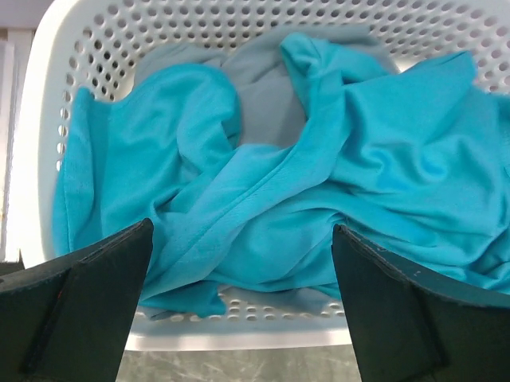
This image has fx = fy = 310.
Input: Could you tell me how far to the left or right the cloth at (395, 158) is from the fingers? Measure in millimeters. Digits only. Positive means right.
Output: 102
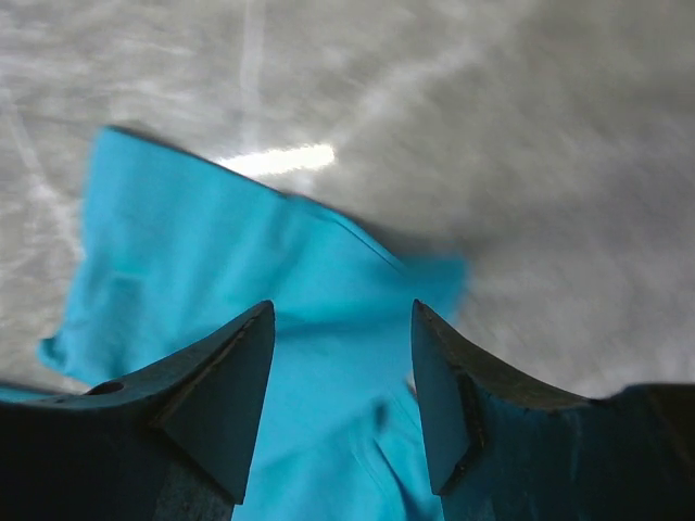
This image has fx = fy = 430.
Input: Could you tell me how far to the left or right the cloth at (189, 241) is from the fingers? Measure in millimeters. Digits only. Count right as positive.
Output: -86
